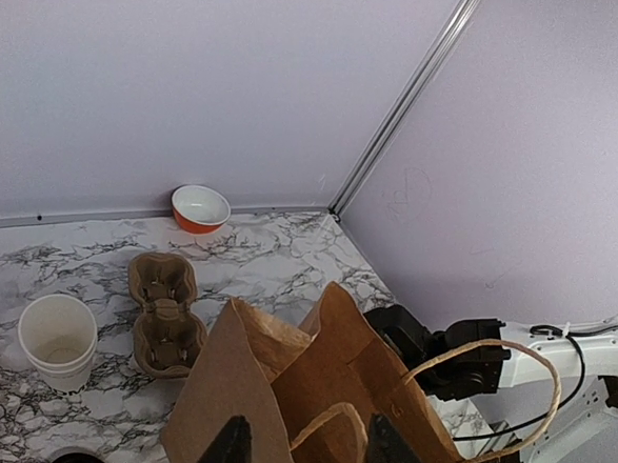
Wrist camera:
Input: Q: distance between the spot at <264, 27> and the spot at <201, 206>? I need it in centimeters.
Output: 36.7
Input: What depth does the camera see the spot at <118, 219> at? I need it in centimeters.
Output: 60.7
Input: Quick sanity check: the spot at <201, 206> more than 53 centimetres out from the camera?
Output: Yes
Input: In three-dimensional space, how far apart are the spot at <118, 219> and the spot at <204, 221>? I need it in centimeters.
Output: 17.3
